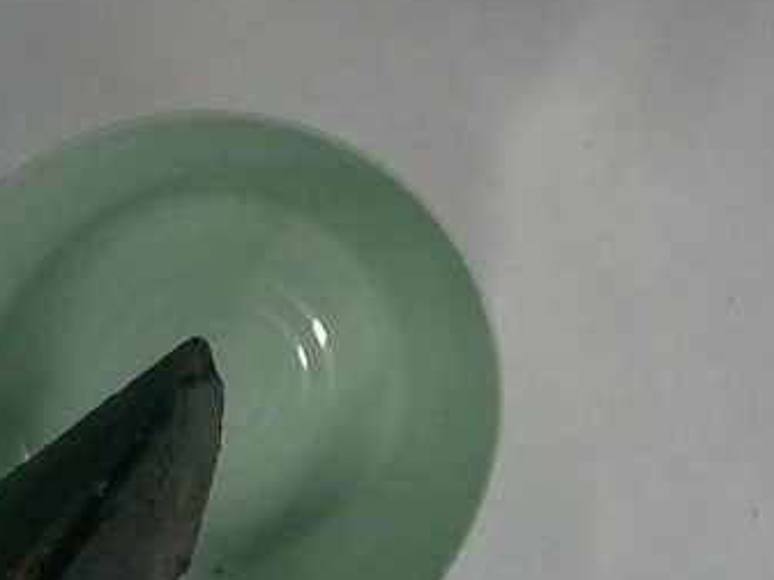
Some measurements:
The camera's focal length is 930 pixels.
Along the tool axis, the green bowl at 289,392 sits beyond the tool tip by 3.6 inches.
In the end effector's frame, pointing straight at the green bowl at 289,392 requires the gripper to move down.
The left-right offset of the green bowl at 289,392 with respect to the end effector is 2.6 inches left.
